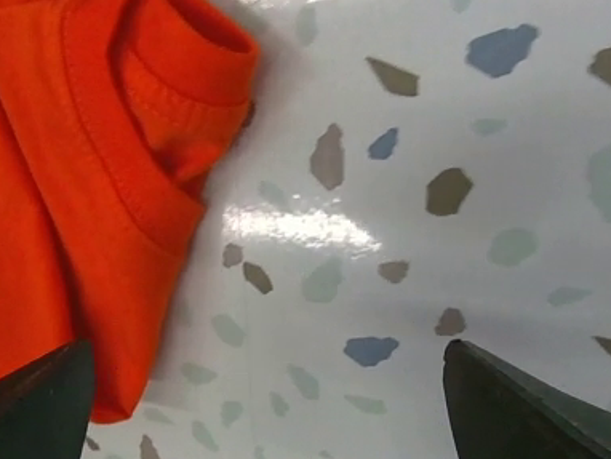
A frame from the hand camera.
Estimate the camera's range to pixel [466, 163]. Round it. 7 in
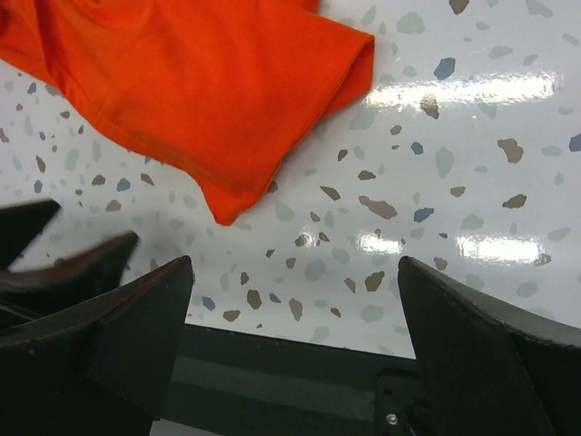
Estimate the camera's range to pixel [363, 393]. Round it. 12 in
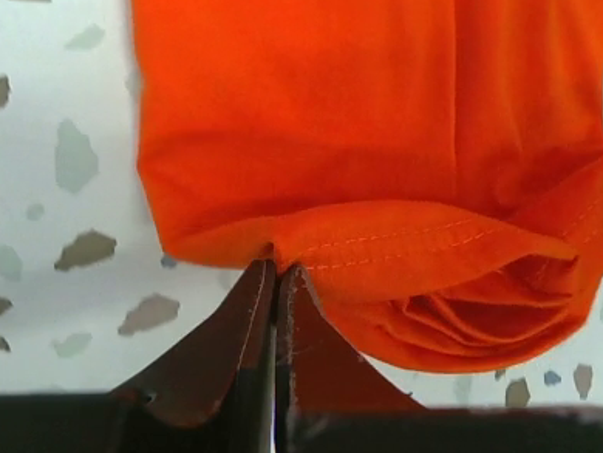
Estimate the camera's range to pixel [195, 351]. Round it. 4 in
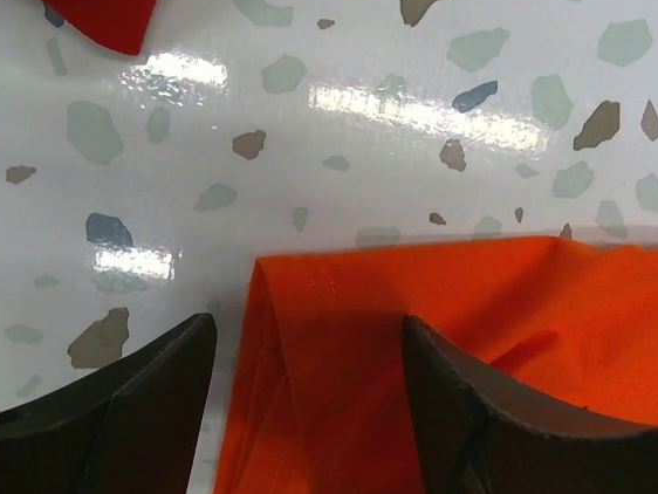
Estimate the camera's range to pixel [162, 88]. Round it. 5 in
